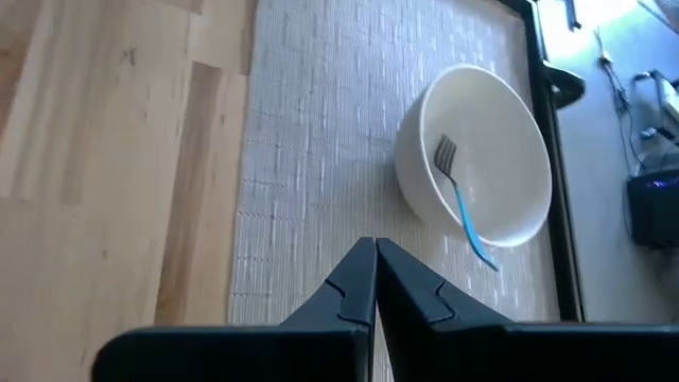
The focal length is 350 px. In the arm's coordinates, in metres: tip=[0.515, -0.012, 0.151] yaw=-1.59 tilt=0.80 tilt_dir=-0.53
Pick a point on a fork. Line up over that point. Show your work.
Fork: pixel (444, 155)
Going straight down, the gripper lands at: (259, 280)
Offset right in the picture ≈ 0.168 m
Offset up in the picture ≈ 0.124 m
Picture right, in the arm's axes = (cos(yaw), sin(yaw)) = (cos(-1.59), sin(-1.59)) = (-0.019, -1.000)
Picture up, in the arm's axes = (-sin(yaw), cos(yaw)) = (1.000, -0.019)
Move = offset right · picture right + offset up · picture up = 0.168 · (-0.019, -1.000) + 0.124 · (1.000, -0.019) = (0.121, -0.170) m
Goal = tip + move = (0.515, -0.012) + (0.121, -0.170) = (0.636, -0.182) m
Length of the move = √(0.121² + (-0.170)²) = 0.209 m
Already lined up (within 0.02 m)? 0.209 ≥ 0.02, so no
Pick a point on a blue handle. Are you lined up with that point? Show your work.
Blue handle: pixel (472, 237)
Going straight down, the gripper lands at: (259, 280)
Offset right in the picture ≈ 0.126 m
Offset up in the picture ≈ 0.029 m
Picture right, in the arm's axes = (cos(yaw), sin(yaw)) = (cos(-1.59), sin(-1.59)) = (-0.019, -1.000)
Picture up, in the arm's axes = (-sin(yaw), cos(yaw)) = (1.000, -0.019)
Move = offset right · picture right + offset up · picture up = 0.126 · (-0.019, -1.000) + 0.029 · (1.000, -0.019) = (0.027, -0.127) m
Goal = tip + move = (0.515, -0.012) + (0.027, -0.127) = (0.542, -0.139) m
Length of the move = √(0.027² + (-0.127)²) = 0.130 m
Lined up (within 0.02 m)? 0.130 ≥ 0.02, so no
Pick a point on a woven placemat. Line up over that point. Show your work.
Woven placemat: pixel (352, 54)
Going straight down, the gripper lands at: (259, 280)
Offset right in the picture ≈ 0.066 m
Offset up in the picture ≈ 0.206 m
Picture right, in the arm's axes = (cos(yaw), sin(yaw)) = (cos(-1.59), sin(-1.59)) = (-0.019, -1.000)
Picture up, in the arm's axes = (-sin(yaw), cos(yaw)) = (1.000, -0.019)
Move = offset right · picture right + offset up · picture up = 0.066 · (-0.019, -1.000) + 0.206 · (1.000, -0.019) = (0.205, -0.070) m
Goal = tip + move = (0.515, -0.012) + (0.205, -0.070) = (0.720, -0.082) m
Length of the move = √(0.205² + (-0.070)²) = 0.217 m
Already lined up (within 0.02 m)? 0.217 ≥ 0.02, so no
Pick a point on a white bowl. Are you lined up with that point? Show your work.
White bowl: pixel (468, 107)
Going straight down, the gripper lands at: (259, 280)
Offset right in the picture ≈ 0.171 m
Offset up in the picture ≈ 0.160 m
Picture right, in the arm's axes = (cos(yaw), sin(yaw)) = (cos(-1.59), sin(-1.59)) = (-0.019, -1.000)
Picture up, in the arm's axes = (-sin(yaw), cos(yaw)) = (1.000, -0.019)
Move = offset right · picture right + offset up · picture up = 0.171 · (-0.019, -1.000) + 0.160 · (1.000, -0.019) = (0.157, -0.174) m
Goal = tip + move = (0.515, -0.012) + (0.157, -0.174) = (0.672, -0.186) m
Length of the move = √(0.157² + (-0.174)²) = 0.234 m
Lined up (within 0.02 m)? 0.234 ≥ 0.02, so no
